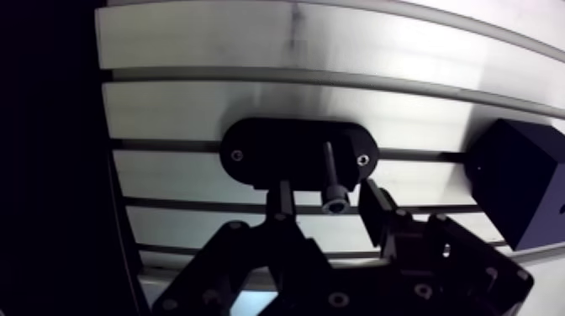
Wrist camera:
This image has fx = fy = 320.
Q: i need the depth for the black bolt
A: 18 centimeters or so.
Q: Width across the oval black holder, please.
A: Maybe 4 centimeters.
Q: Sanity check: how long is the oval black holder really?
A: I'd say 10 centimeters.
